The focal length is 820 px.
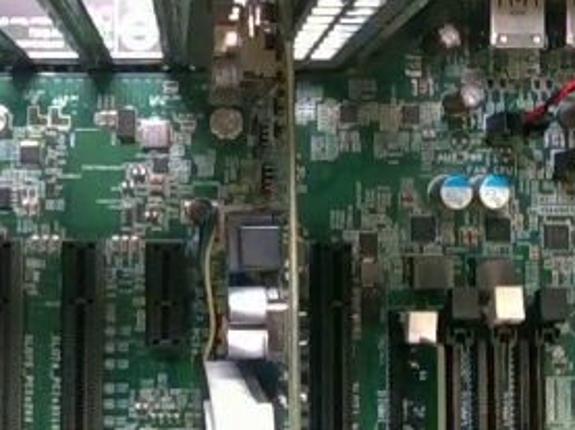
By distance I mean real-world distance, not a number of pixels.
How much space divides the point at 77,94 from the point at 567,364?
0.140m

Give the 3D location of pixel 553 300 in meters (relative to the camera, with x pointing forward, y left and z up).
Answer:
(0.196, -0.059, -0.019)

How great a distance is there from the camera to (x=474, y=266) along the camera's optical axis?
213 millimetres

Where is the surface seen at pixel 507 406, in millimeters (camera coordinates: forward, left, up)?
(211, -53, -46)

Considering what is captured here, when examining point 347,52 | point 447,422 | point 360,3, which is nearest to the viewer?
point 360,3

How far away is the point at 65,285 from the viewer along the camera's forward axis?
20.0 centimetres

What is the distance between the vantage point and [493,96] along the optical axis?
0.214 metres

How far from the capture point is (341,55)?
19.2 centimetres

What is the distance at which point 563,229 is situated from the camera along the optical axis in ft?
0.708

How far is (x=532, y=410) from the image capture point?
0.694ft

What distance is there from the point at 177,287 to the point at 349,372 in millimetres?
47

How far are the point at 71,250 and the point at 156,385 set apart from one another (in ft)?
0.131

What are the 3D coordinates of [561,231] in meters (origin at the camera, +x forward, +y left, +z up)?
(0.216, -0.068, -0.004)

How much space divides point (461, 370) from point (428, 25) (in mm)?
85

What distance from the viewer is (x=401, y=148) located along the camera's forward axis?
21.2 centimetres

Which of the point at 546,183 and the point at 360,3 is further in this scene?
the point at 546,183

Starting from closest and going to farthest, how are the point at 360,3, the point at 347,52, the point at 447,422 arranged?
the point at 360,3, the point at 347,52, the point at 447,422

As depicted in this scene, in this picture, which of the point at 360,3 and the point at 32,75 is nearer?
the point at 360,3

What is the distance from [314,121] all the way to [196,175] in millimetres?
33

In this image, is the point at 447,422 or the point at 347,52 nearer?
the point at 347,52

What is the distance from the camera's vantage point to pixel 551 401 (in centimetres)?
21.6

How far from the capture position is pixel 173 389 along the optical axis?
0.206m
